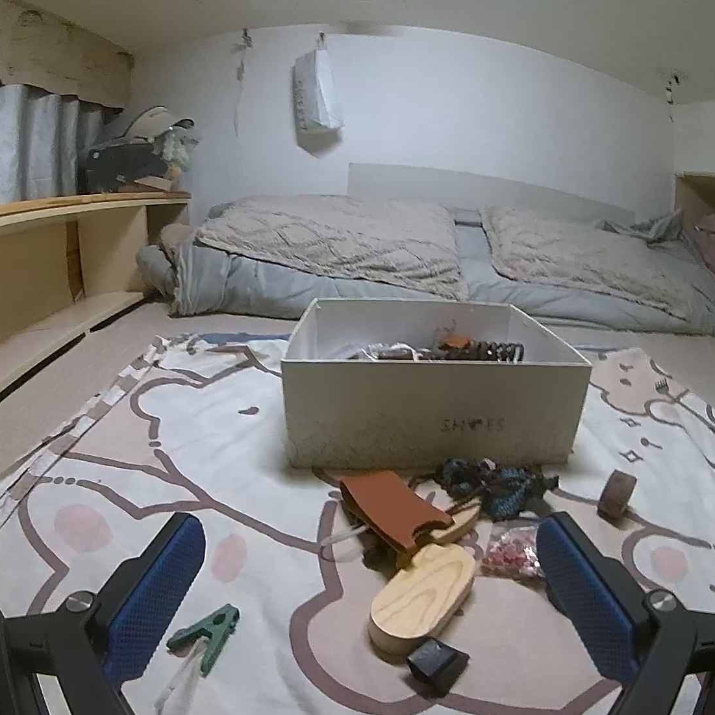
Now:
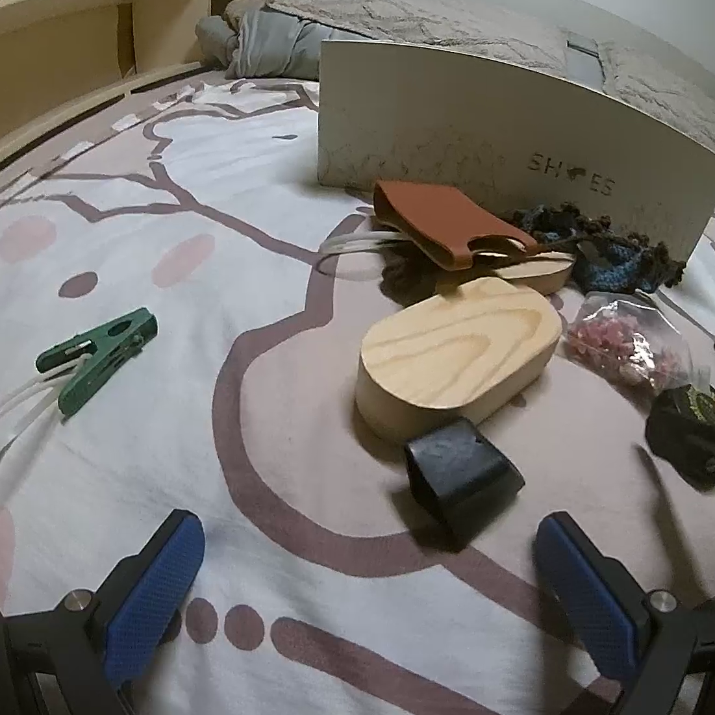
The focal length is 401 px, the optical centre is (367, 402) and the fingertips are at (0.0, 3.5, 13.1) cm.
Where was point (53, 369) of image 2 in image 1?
[180, 647]
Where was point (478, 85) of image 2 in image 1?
[397, 384]
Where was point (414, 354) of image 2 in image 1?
[399, 610]
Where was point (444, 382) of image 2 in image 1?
[417, 622]
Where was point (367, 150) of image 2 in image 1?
[323, 438]
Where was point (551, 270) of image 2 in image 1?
[467, 518]
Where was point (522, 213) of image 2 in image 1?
[442, 465]
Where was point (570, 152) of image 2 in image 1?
[468, 410]
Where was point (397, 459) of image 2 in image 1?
[402, 662]
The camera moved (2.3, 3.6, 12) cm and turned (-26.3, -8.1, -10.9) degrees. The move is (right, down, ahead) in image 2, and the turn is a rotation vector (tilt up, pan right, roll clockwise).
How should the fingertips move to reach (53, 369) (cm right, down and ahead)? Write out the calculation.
Match in image 1: (180, 647)
Lens distortion: too large to triangulate
Depth: about 11.5 cm
Right of the camera: about -11.7 cm
Down from the camera: about -1.2 cm
Offset = (right, down, depth) - fingertips = (-11.7, -1.2, 11.5) - (0.0, 3.5, 13.1) = (-11.7, -4.7, -1.6) cm
Between the fingers? no
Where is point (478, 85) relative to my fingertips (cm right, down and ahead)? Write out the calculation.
Match in image 1: (397, 384)
Lens distortion: too large to triangulate
Depth: about 18.0 cm
Right of the camera: about 6.8 cm
Down from the camera: about -19.4 cm
Offset = (right, down, depth) - fingertips = (6.8, -19.4, 18.0) - (0.0, 3.5, 13.1) = (6.8, -22.9, 4.9) cm
Between the fingers? no
